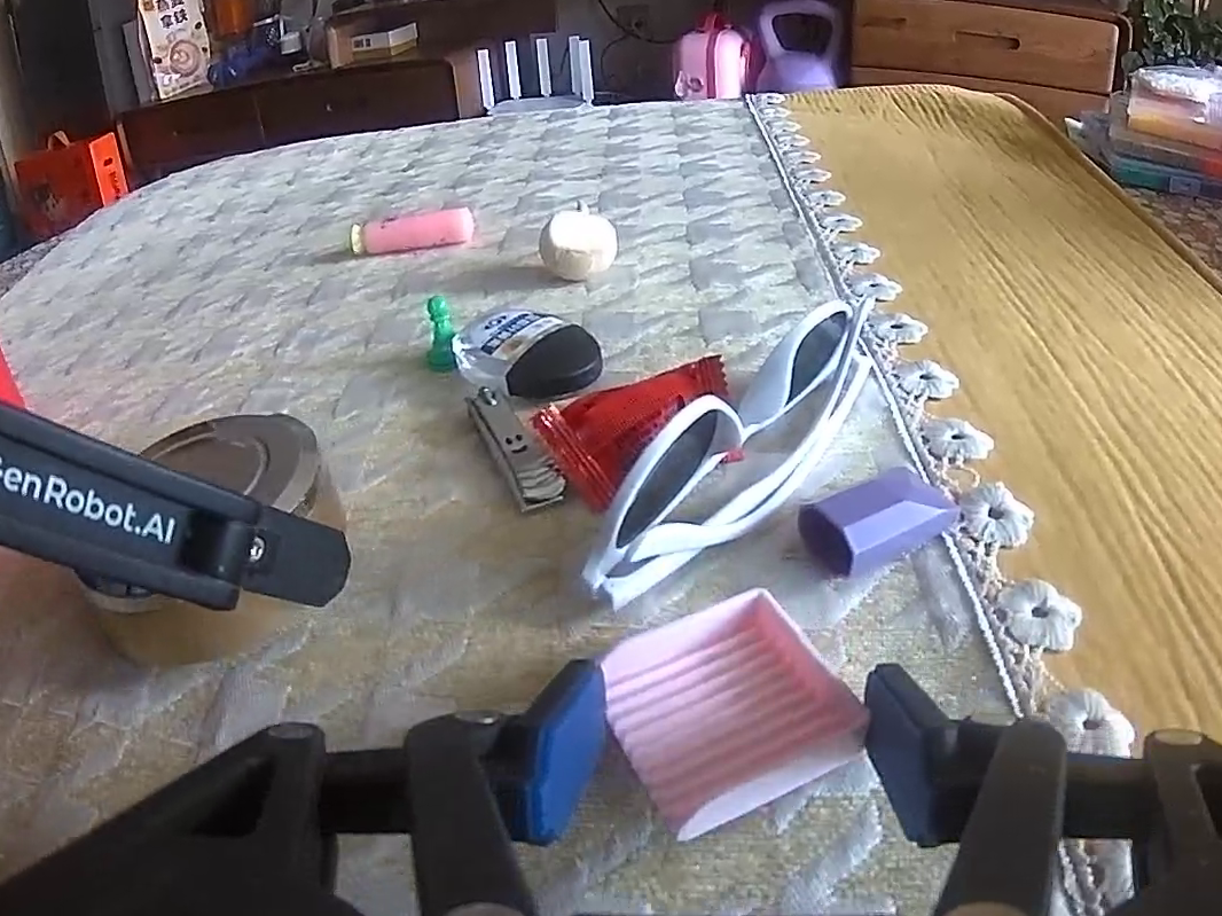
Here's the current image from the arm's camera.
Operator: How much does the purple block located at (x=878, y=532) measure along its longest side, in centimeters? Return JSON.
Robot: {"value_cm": 3.7}
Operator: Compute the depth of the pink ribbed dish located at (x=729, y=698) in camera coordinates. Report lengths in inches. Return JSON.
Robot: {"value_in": 5.7}
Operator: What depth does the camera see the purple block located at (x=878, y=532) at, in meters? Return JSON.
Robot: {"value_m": 0.198}
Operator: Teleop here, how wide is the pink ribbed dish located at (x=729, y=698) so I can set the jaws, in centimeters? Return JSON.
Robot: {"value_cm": 3.8}
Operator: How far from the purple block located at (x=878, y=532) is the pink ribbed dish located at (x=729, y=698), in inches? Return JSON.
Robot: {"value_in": 2.7}
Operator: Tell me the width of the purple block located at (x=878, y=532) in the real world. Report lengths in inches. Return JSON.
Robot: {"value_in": 0.8}
